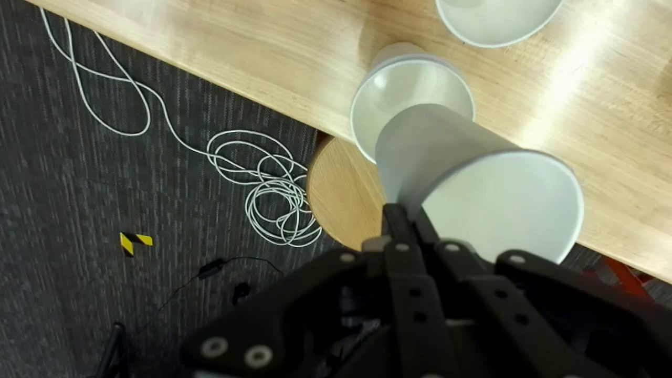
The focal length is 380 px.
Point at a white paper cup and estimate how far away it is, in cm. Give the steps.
Position in the image: (411, 79)
Endpoints: (349, 118), (456, 70)
Size in the image = sqrt((456 - 349)^2 + (118 - 70)^2) = 117 px
Physical size ≈ 7.0 cm
Depth = focal length * physical size / size in the image = 380 * 7.0 / 117 = 22.7 cm
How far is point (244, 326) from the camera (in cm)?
8.9
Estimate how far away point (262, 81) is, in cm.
34.8
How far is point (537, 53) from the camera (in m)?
0.316
